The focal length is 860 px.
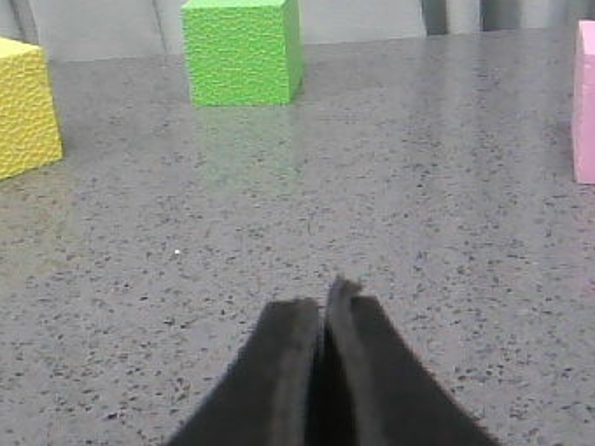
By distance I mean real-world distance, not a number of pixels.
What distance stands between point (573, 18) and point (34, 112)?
0.43 m

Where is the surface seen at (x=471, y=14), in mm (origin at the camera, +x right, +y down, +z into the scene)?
(131, -156, 633)

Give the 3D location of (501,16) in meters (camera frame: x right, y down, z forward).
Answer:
(0.159, -0.160, 0.654)

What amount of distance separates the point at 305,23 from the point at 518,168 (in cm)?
28.1

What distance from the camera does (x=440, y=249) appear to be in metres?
0.33

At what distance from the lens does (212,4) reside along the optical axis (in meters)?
0.49

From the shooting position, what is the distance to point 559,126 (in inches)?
17.40

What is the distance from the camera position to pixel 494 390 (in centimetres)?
25.3

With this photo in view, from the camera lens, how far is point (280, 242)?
0.34 metres

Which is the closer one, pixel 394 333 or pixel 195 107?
pixel 394 333

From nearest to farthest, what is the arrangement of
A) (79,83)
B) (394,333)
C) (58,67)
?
(394,333) → (79,83) → (58,67)

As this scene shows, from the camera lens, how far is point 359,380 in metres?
0.10

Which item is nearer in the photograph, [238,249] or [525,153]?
[238,249]

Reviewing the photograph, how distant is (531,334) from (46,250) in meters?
0.19

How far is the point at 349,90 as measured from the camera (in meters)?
0.52

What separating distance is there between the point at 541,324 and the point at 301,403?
204 mm

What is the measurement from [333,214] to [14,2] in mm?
384

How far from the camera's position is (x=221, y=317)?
299mm

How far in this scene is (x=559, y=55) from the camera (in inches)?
22.13

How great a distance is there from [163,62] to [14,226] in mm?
261

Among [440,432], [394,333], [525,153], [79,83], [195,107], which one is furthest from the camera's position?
[79,83]

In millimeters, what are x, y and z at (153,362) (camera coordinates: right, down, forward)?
(-46, 44, 278)

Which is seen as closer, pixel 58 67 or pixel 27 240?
pixel 27 240
